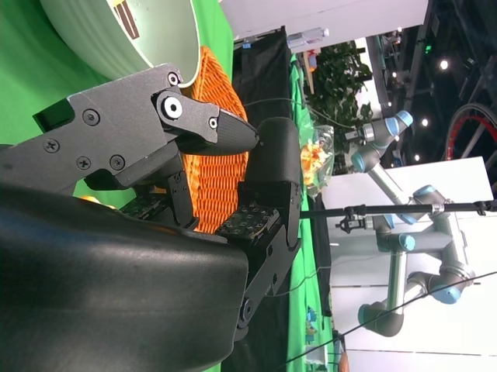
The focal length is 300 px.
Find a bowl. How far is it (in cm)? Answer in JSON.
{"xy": [123, 38], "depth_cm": 25.5}
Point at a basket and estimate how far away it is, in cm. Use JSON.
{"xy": [214, 176], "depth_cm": 53.3}
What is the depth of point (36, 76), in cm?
26.1
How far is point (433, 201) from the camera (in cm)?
157.0
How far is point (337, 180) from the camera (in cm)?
208.0
